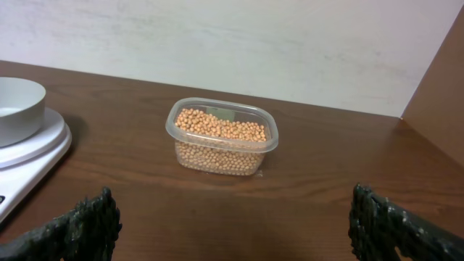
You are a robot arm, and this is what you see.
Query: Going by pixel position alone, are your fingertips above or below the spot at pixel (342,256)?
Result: above
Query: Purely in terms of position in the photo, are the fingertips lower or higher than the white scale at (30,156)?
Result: lower
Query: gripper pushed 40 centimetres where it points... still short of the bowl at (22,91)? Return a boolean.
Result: false
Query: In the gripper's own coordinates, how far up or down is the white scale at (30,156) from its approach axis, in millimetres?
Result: down 73 millimetres
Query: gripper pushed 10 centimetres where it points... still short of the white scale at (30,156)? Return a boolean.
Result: true
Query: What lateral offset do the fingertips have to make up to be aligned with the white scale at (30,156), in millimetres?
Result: left 237 millimetres
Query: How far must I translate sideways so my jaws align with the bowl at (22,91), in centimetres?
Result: left 28.5 centimetres
